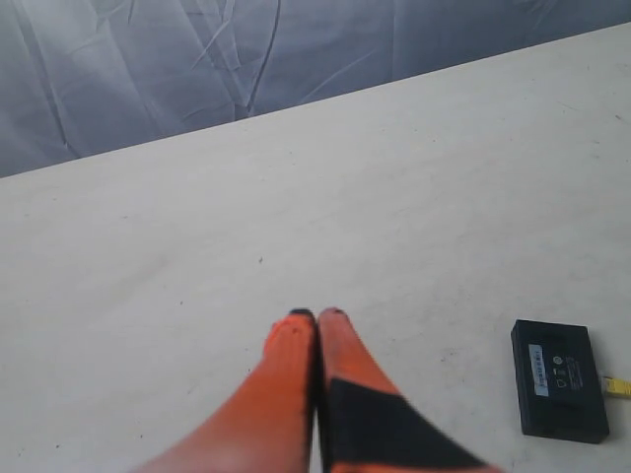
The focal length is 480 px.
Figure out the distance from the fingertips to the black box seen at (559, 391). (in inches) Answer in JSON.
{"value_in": 12.1}
